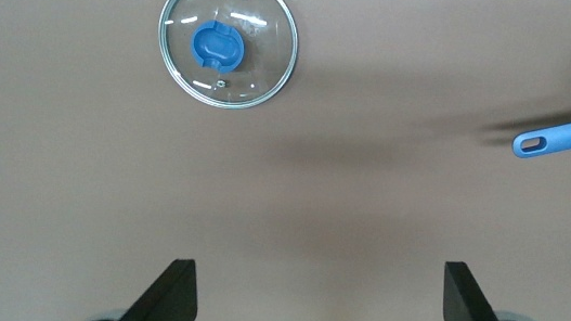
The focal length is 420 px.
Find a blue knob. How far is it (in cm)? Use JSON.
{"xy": [217, 40], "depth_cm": 49.5}
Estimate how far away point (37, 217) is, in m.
0.602
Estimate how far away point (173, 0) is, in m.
0.510
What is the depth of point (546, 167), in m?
0.570
